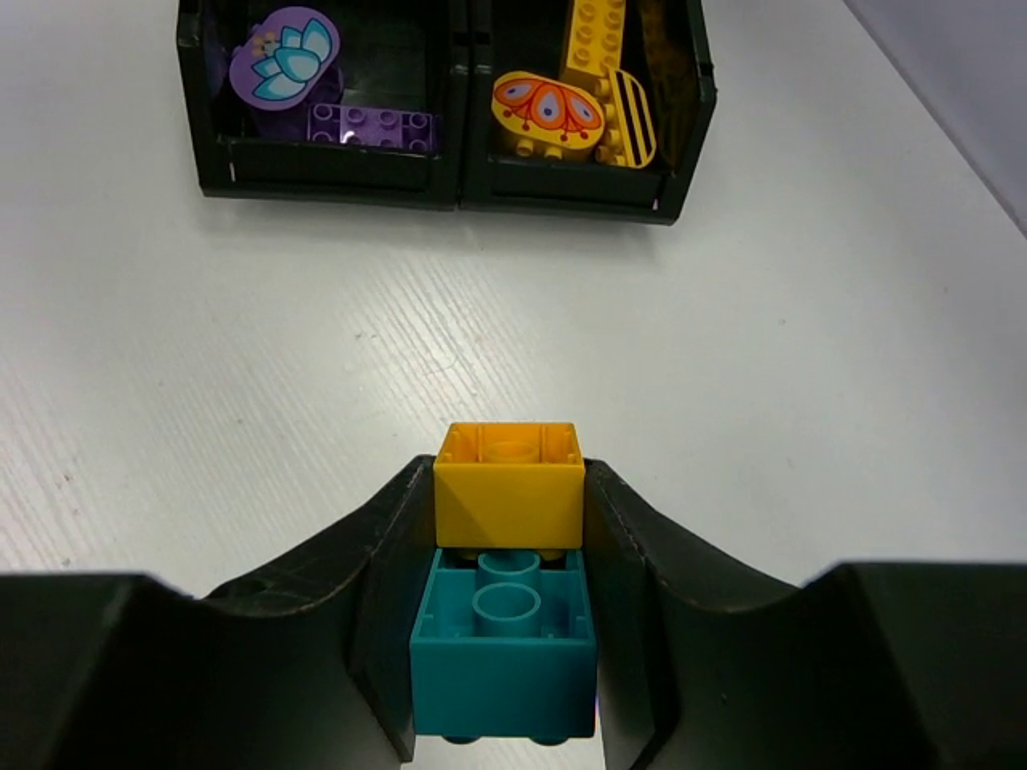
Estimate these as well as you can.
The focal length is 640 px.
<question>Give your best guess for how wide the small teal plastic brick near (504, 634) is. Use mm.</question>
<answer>30 millimeters</answer>
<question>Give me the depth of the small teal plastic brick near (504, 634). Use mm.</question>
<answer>107 millimeters</answer>
